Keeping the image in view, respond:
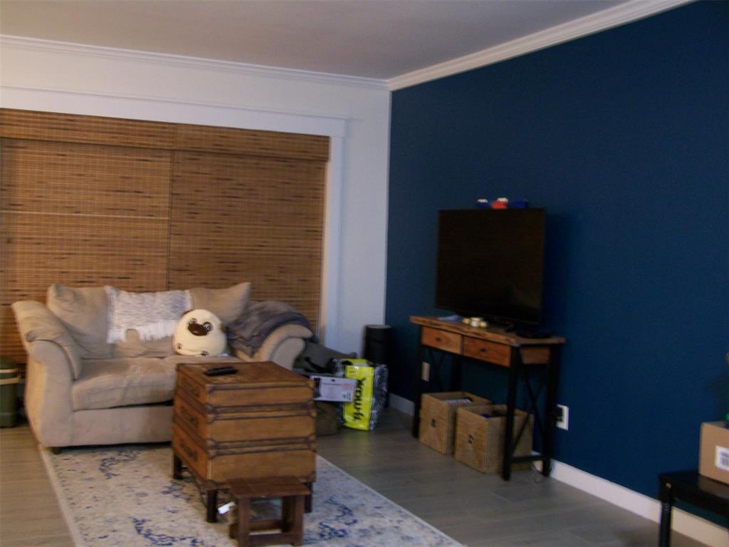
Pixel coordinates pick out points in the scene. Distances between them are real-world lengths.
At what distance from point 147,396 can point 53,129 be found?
204cm

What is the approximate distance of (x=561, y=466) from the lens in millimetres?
4617

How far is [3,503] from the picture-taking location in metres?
3.81

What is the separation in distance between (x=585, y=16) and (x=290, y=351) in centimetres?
267

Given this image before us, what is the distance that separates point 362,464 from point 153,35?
3.00 metres

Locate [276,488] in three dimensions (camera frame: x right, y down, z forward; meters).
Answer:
(-0.37, 0.90, 3.39)

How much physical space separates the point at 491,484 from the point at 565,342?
2.96ft

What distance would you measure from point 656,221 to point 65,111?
3902 millimetres

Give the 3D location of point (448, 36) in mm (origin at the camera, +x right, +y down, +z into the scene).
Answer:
(516, -1461, 4988)

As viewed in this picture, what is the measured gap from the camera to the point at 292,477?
11.8 feet

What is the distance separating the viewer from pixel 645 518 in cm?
402

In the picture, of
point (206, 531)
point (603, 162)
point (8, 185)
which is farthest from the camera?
point (8, 185)

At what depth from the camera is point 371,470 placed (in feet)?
15.2

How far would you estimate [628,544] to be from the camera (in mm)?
3654

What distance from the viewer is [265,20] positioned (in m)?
4.73

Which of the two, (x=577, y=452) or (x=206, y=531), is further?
(x=577, y=452)

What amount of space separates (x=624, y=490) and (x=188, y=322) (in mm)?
2906

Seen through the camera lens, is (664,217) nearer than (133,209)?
Yes

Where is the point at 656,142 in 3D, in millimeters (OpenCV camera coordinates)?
(1475, -663, 4078)

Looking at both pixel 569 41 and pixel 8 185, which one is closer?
pixel 569 41

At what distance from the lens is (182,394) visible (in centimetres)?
404

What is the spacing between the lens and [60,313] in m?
5.17

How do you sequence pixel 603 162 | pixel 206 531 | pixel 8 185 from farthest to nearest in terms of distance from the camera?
pixel 8 185 → pixel 603 162 → pixel 206 531
